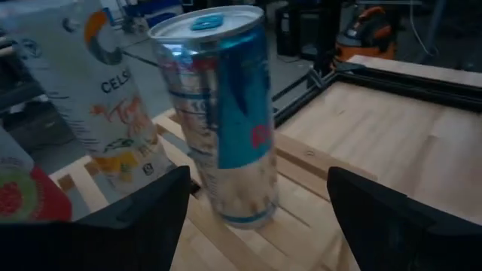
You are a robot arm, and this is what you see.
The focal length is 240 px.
Q: How far is it, along the gripper's heading, from the fingertips to the can at x=59, y=29?
A: The fingertips would draw even with the can at x=59, y=29 after a forward move of 1.9 inches.
Q: Looking at the gripper, is the can at x=59, y=29 off to its left or its right?
A: In the photo, the can at x=59, y=29 is found to the left of the gripper.
Q: From the end effector's own viewpoint, up or down to point at the can at x=59, y=29?
A: Judging by the wrist camera, the tool tip reaches alignment with the can at x=59, y=29 by moving up.
